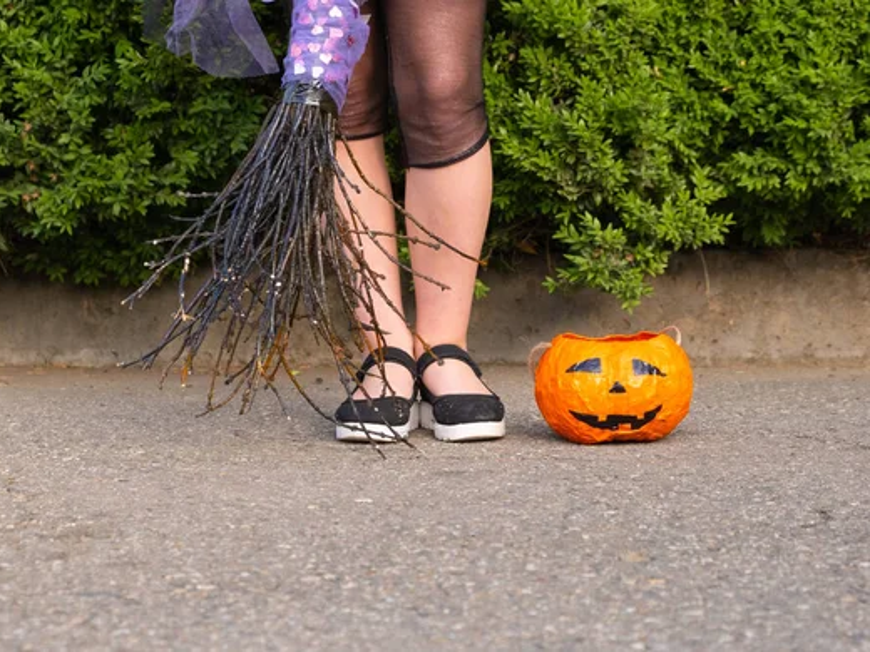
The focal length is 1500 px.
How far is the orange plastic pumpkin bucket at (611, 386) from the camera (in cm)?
342.0
